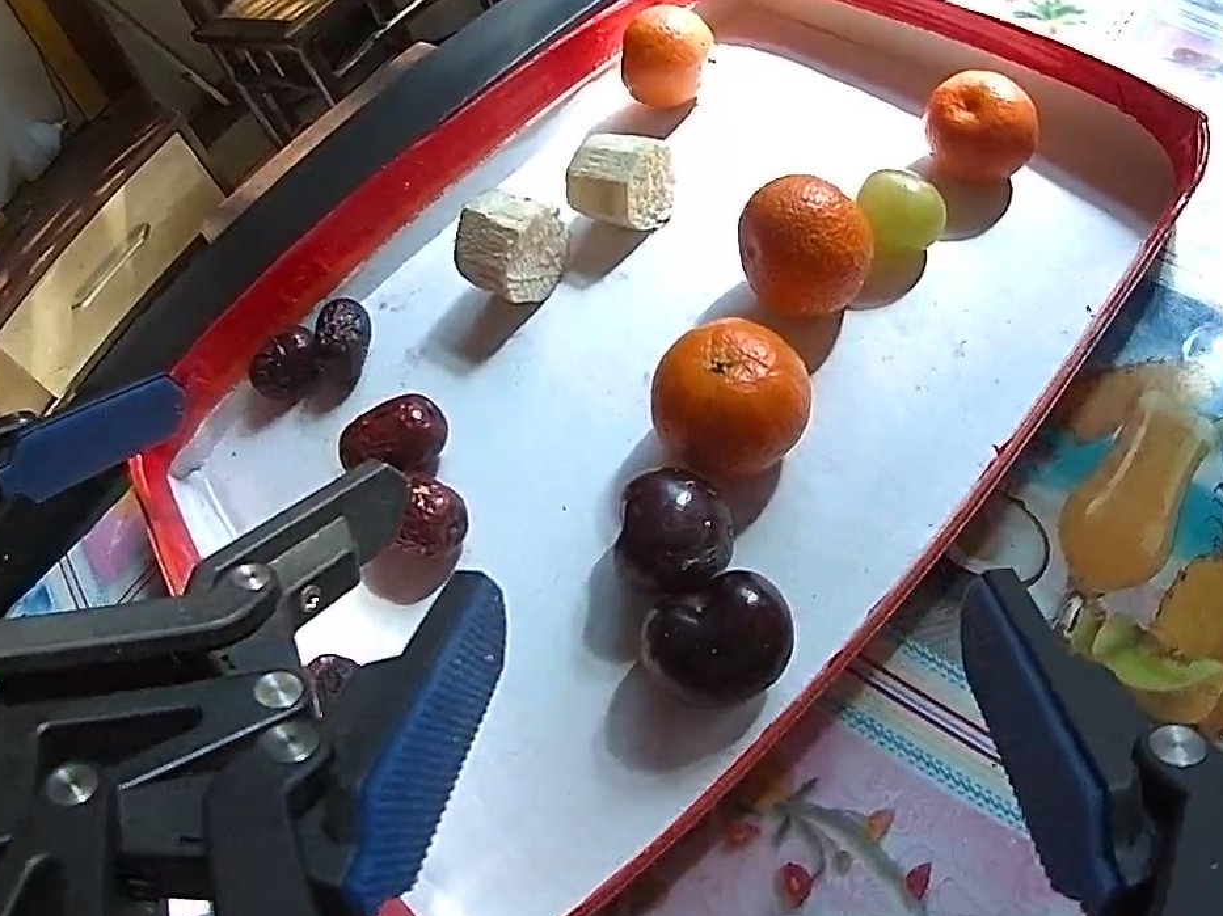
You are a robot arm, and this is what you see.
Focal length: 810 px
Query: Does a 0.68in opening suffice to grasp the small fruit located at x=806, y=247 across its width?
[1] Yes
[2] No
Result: [2] No
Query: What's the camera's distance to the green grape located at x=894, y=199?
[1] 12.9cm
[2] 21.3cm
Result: [2] 21.3cm
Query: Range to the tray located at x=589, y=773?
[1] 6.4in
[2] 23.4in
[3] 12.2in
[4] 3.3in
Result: [1] 6.4in
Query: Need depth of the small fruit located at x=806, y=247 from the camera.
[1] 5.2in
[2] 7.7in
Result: [2] 7.7in
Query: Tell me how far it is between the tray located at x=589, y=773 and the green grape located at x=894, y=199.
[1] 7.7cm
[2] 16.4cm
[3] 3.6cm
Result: [2] 16.4cm
